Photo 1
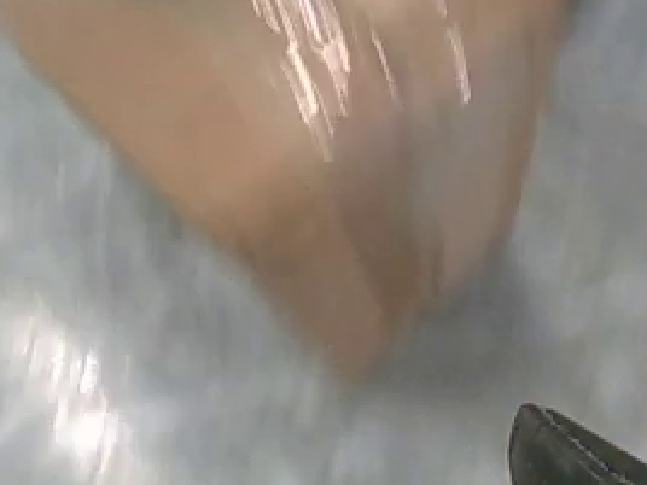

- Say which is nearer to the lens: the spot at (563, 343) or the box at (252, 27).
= box at (252, 27)
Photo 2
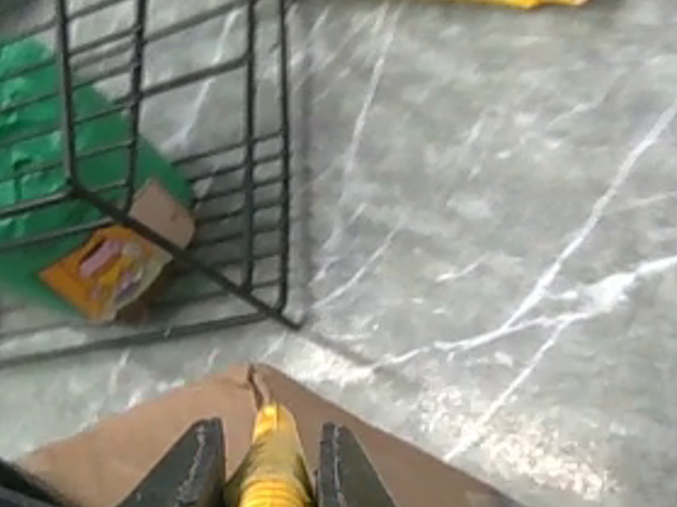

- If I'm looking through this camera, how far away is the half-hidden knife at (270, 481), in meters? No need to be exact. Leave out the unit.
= 0.12
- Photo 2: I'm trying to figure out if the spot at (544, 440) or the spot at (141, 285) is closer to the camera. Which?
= spot at (544, 440)
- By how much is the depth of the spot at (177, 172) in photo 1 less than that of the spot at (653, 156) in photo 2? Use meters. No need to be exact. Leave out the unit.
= 0.24
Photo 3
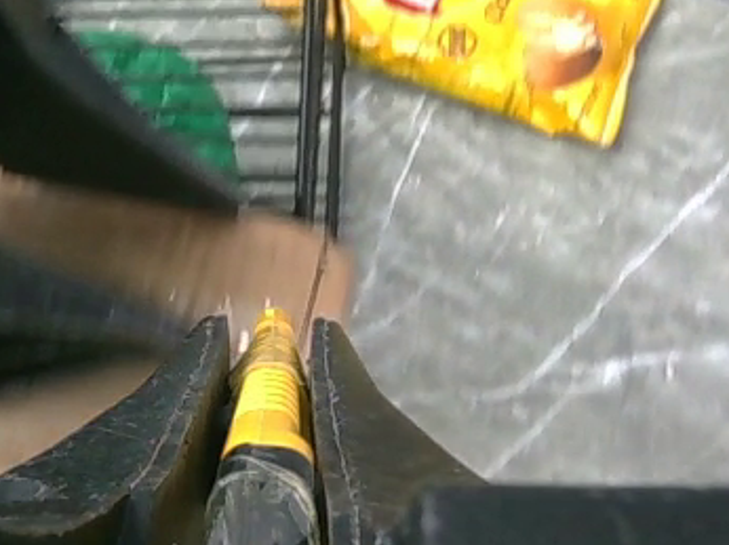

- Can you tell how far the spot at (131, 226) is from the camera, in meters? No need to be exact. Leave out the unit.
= 0.26
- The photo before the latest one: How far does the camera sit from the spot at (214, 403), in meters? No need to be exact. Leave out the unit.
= 0.22
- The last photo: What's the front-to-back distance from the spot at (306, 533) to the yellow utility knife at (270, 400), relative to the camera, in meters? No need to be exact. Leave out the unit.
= 0.03
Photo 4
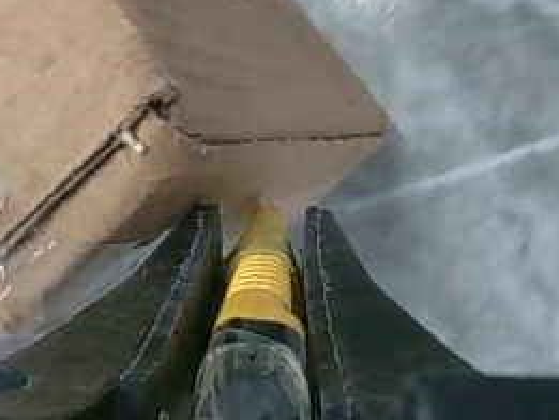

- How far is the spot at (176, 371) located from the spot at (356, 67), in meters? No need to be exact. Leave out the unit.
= 0.27
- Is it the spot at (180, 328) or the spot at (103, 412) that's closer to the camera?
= spot at (103, 412)
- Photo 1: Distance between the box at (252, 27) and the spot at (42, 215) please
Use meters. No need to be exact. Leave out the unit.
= 0.27
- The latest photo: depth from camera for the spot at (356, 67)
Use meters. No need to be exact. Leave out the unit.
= 0.34
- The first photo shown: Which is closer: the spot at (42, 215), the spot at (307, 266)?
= spot at (307, 266)
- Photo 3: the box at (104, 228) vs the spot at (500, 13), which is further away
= spot at (500, 13)
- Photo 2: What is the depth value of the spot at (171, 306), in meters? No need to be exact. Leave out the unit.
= 0.51
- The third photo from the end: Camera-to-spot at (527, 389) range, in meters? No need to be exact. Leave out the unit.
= 0.42
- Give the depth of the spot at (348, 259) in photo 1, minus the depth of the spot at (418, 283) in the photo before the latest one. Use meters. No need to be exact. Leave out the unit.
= -0.24
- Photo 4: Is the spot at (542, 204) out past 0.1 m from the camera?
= Yep.
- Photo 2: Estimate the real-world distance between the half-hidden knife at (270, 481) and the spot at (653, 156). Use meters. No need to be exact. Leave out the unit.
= 0.35
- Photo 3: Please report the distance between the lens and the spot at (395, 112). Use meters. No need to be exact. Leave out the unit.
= 0.53
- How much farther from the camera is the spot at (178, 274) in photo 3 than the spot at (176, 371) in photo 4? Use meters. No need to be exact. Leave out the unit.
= 0.16
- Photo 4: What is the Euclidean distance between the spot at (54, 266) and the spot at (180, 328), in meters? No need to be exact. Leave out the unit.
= 0.06
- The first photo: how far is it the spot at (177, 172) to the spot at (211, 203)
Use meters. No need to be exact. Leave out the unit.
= 0.01
